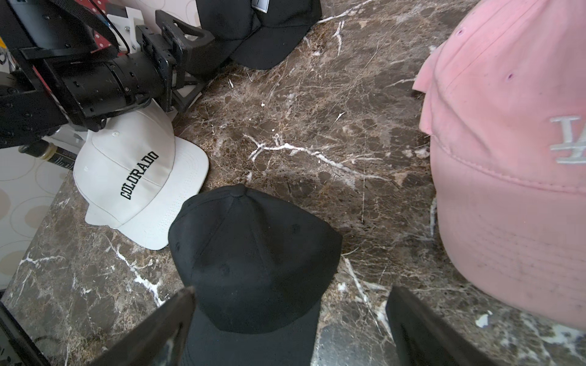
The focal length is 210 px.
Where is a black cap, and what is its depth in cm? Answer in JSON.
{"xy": [255, 252], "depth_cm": 17.1}
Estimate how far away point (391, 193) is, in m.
0.224
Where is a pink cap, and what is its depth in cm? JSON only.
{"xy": [501, 80], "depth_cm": 15.7}
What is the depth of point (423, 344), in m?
0.073
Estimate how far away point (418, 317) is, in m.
0.074
